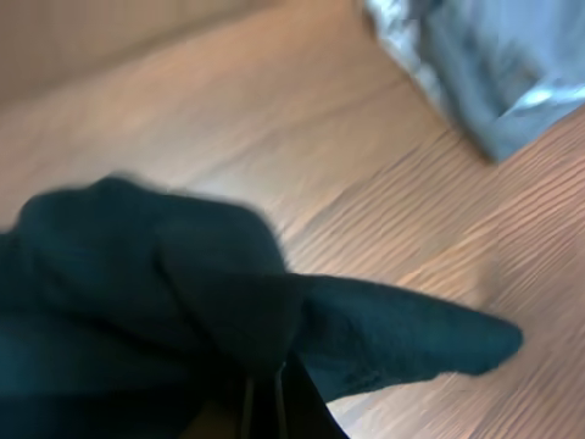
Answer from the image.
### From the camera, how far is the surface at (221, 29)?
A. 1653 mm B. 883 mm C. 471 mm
C

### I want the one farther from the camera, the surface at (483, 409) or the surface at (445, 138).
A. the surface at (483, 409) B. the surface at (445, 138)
B

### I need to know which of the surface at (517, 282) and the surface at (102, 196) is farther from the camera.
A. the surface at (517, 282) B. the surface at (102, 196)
A

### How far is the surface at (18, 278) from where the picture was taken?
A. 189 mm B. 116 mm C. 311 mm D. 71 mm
C

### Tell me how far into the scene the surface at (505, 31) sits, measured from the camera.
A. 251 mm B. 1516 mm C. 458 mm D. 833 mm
C

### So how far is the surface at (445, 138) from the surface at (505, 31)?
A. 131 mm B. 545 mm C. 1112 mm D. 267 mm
A

